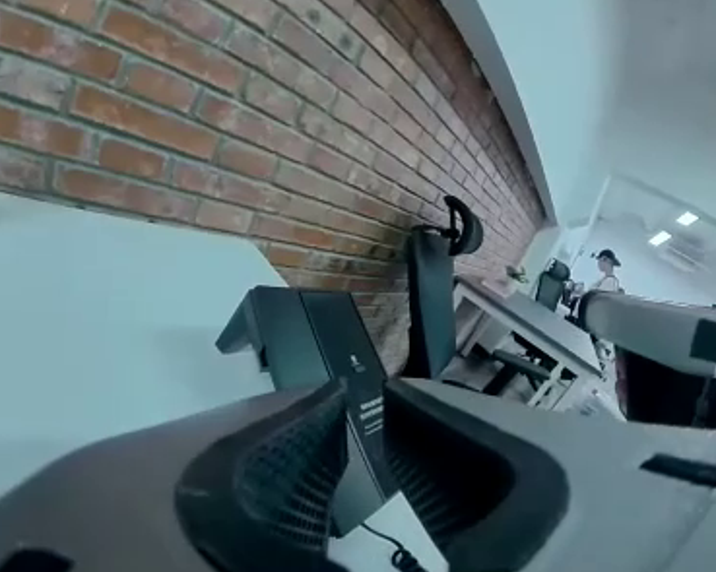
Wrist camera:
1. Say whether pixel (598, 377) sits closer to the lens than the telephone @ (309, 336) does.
no
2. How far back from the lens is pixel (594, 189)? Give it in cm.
about 207 centimetres
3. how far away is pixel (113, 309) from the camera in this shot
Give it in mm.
about 258 millimetres
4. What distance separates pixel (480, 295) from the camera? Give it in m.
about 1.43 metres
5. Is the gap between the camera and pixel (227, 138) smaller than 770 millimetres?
yes
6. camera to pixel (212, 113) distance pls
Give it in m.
about 0.40 metres
